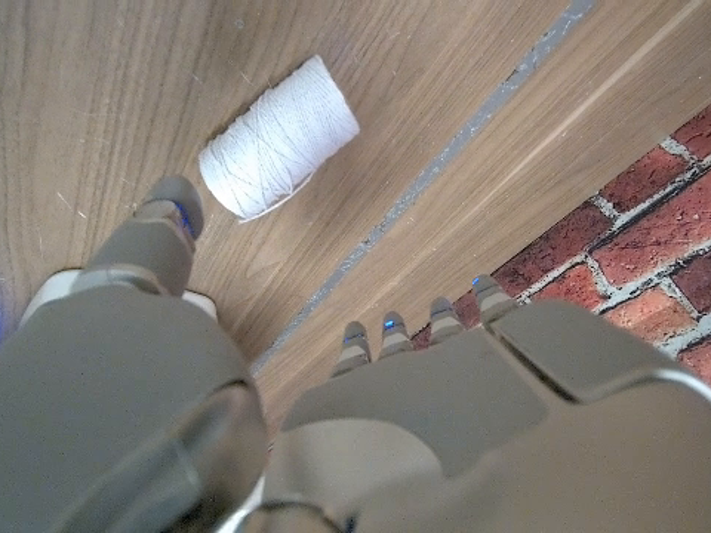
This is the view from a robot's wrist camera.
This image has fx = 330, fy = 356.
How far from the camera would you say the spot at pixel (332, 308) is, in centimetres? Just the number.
46.7
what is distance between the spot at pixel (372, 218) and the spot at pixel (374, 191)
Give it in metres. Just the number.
0.034
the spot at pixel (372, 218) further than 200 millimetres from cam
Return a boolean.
True
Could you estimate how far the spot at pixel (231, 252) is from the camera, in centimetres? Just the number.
32.5
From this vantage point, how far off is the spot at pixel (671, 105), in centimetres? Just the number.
36.2
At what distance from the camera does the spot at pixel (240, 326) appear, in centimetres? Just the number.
42.8
